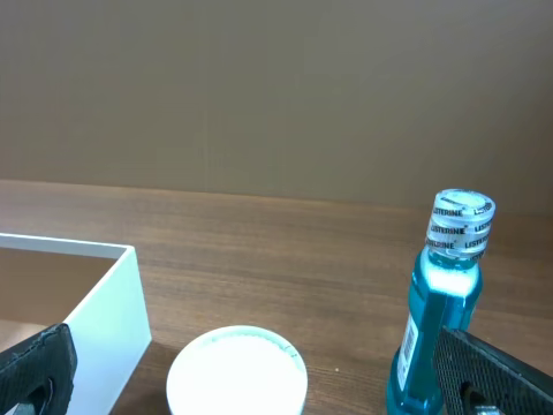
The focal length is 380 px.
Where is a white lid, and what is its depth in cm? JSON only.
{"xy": [237, 369], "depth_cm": 22.1}
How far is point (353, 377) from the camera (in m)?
0.310
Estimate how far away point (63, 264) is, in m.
0.320
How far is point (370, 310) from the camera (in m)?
0.383
